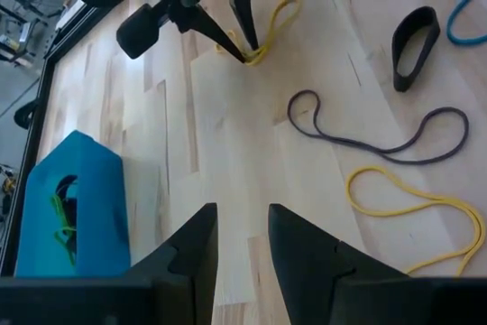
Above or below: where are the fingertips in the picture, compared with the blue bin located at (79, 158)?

below

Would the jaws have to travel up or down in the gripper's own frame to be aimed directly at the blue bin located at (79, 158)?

down

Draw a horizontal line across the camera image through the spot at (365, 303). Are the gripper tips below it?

no

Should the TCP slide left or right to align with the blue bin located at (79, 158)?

left

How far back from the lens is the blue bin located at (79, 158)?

32.9 cm

